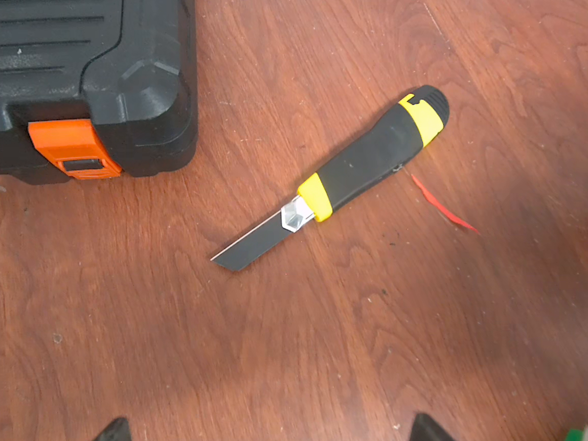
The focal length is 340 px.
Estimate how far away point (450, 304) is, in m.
0.238
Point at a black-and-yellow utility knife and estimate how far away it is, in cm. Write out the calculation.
Pixel: (402, 133)
Edge pixels: (238, 270), (444, 96)
Apparent size = sqrt((444 - 238)^2 + (270 - 96)^2) = 270 px
Real size ≈ 20.4 cm
Depth = focal length * real size / apparent size = 340 * 20.4 / 270 = 25.7 cm
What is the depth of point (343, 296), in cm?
23.8
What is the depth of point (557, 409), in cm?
22.0
